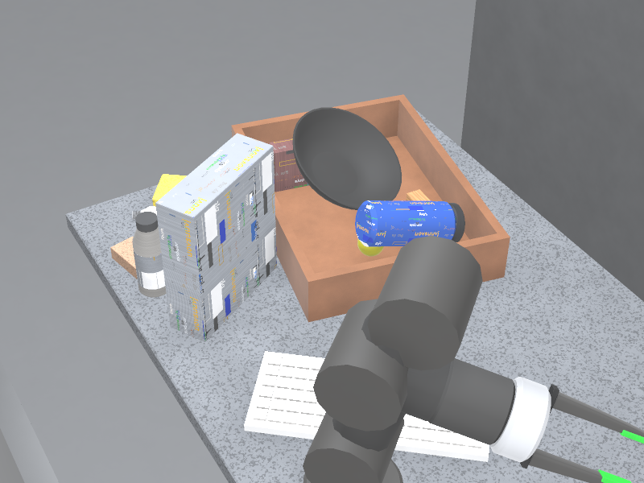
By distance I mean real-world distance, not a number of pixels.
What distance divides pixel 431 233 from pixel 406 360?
0.546 m

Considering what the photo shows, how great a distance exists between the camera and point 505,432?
40.30 inches

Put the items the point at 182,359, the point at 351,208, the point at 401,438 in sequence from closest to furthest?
the point at 401,438, the point at 182,359, the point at 351,208

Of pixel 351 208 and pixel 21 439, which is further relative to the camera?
pixel 351 208

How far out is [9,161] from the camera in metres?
3.005

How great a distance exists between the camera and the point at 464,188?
1.599 meters

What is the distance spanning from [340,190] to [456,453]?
0.502 metres

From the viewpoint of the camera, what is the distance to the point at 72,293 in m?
2.583

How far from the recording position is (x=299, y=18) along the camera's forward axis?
366.4 cm

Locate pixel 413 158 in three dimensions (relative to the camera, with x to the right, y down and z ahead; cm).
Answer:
(15.2, -13.9, 178.2)

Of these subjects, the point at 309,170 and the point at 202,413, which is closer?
the point at 202,413

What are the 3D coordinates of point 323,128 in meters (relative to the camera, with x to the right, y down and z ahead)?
(0.002, -0.177, 1.672)

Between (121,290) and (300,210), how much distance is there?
313mm

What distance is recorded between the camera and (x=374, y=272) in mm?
1466

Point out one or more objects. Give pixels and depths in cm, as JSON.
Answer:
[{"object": "box", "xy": [218, 235], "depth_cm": 138.5}, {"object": "bottle", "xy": [148, 255], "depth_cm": 147.2}]

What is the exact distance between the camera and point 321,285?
144.8 cm

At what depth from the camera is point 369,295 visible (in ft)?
4.891

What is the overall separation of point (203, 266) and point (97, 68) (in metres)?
2.179
